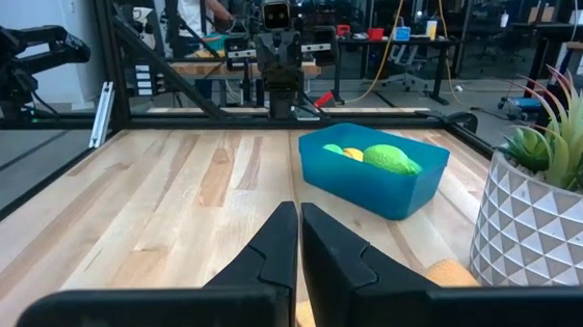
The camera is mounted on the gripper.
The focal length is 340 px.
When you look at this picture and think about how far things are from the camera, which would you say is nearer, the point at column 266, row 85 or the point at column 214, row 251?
the point at column 214, row 251
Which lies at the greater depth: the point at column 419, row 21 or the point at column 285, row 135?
the point at column 419, row 21
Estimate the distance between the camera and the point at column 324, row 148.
approx. 18.5 inches
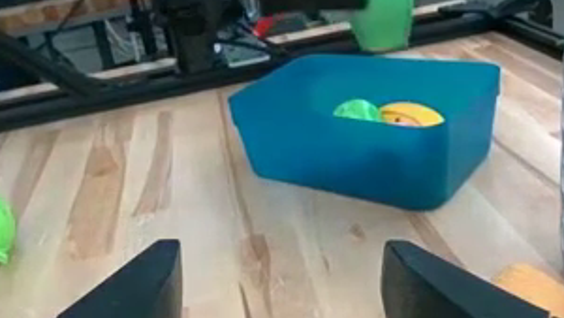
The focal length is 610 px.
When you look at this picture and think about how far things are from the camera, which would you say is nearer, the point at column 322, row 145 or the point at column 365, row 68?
the point at column 322, row 145
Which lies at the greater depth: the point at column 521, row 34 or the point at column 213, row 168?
the point at column 521, row 34
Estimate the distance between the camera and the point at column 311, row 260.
approx. 15.7 inches
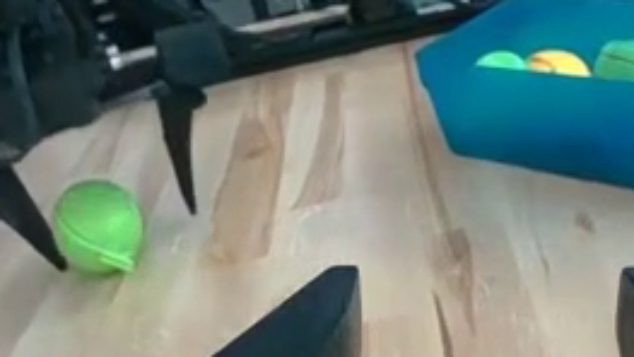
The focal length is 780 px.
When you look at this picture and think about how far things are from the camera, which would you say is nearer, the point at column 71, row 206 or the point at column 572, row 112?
the point at column 572, row 112
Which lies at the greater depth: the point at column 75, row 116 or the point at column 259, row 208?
the point at column 259, row 208
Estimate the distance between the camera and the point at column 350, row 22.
approx. 30.1 inches
